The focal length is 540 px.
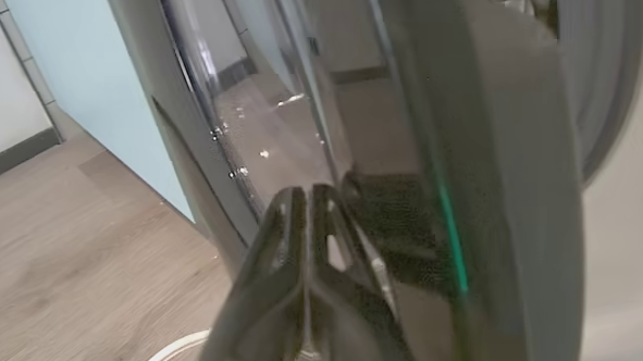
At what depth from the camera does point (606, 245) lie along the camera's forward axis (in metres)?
0.259

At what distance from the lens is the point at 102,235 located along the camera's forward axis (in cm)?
90.7

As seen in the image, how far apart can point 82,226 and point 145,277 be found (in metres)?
0.202

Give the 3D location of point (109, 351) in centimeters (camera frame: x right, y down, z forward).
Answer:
(-28.8, 23.1, 73.0)

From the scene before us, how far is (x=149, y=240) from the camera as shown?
34.70 inches

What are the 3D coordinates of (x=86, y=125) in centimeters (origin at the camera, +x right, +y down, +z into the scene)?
(-43.0, -10.0, 95.1)

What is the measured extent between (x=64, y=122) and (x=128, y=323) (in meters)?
0.580

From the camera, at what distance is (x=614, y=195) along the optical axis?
24.2cm

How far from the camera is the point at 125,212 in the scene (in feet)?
3.095

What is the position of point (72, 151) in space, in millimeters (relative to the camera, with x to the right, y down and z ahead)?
(-537, -62, 1125)

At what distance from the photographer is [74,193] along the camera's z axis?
1.013 metres

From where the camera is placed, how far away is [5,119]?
107.0cm

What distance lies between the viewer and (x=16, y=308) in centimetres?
81.2

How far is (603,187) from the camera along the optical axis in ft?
0.803
